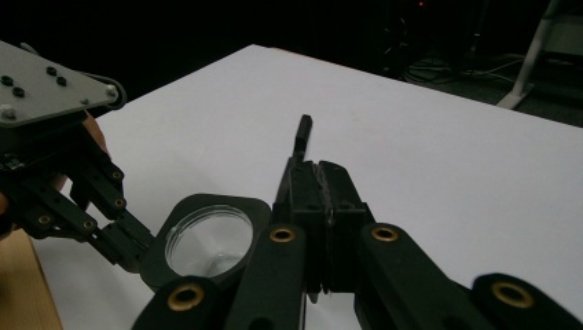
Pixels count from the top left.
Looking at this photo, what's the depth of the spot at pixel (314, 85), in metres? The distance from the camera to the spot at pixel (314, 85) is 0.489 m.
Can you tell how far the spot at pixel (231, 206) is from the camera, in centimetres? Seen from the camera, the spot at pixel (231, 206) lies at a depth of 20.6 cm.
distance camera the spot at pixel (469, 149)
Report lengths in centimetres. In this image, the depth of the spot at pixel (469, 149) is roughly 34.2 cm.
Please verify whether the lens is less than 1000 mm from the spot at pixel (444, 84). no
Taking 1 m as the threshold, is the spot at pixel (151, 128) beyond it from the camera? no
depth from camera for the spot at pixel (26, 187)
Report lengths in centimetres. Looking through the camera, the spot at pixel (26, 187) is about 16.2 cm away.
